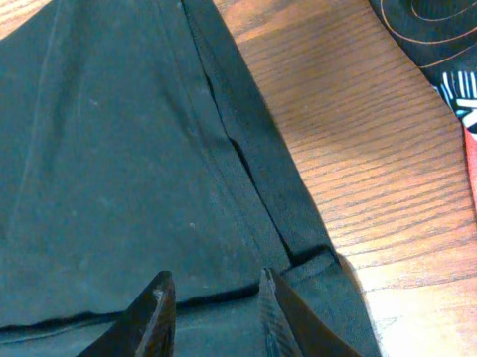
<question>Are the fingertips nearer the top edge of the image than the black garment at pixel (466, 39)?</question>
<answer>no</answer>
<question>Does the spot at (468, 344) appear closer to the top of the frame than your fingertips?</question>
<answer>no</answer>
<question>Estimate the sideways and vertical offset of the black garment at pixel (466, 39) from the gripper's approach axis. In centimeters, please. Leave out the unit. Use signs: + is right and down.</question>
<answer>(11.8, -6.8)</answer>
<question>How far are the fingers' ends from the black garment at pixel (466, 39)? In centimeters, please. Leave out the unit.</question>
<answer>16.5</answer>
